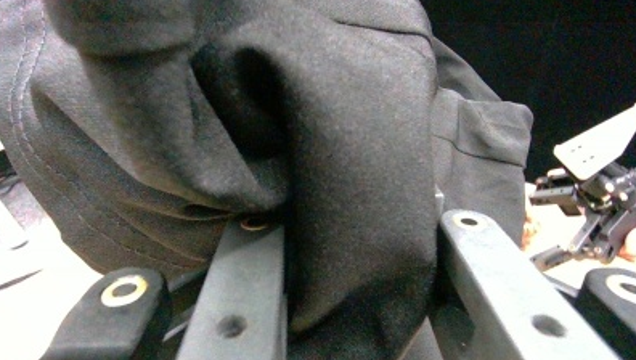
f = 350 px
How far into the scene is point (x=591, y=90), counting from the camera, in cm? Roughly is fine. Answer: Approximately 93 centimetres.
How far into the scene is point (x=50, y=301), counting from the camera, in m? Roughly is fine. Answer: Approximately 0.36 metres.
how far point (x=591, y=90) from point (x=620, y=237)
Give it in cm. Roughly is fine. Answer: Approximately 79 centimetres.
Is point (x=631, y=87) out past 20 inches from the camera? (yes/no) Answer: Yes.
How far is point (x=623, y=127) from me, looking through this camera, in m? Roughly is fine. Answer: Approximately 0.33 metres.
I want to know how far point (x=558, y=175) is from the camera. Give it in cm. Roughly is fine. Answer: Approximately 40 centimetres.
